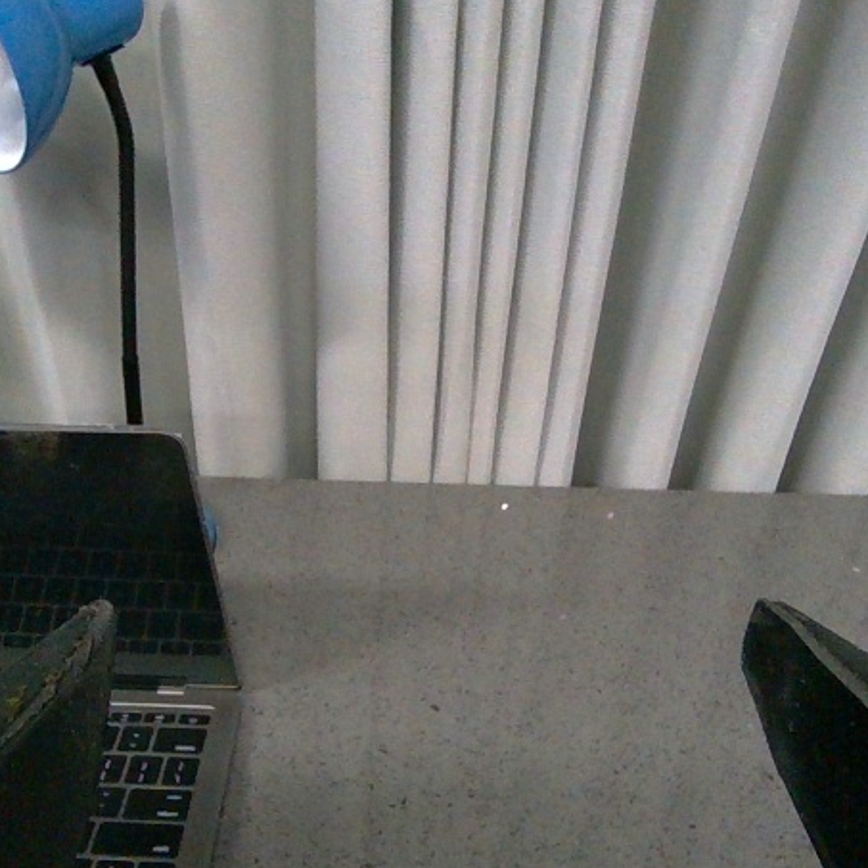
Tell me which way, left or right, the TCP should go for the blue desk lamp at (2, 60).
My answer: left.

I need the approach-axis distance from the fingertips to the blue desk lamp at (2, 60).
Estimated 320mm.

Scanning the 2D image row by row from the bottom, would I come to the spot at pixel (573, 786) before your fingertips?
Yes.

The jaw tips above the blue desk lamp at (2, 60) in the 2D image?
No.

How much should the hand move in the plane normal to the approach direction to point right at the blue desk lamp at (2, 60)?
You'd move 174mm to the left and 52mm up.

